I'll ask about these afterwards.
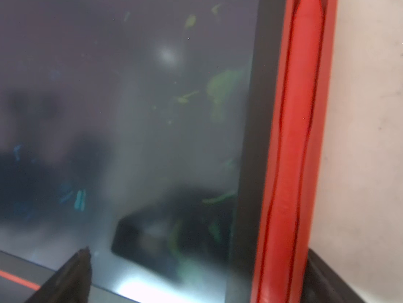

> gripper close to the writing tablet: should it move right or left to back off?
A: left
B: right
B
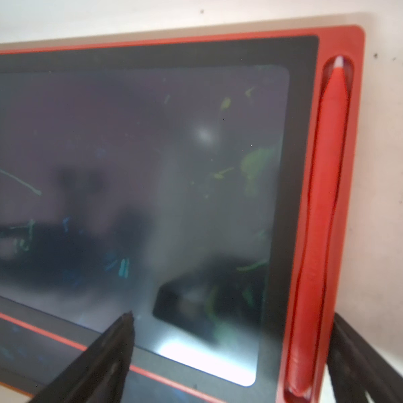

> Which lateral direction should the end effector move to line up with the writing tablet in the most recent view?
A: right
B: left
B
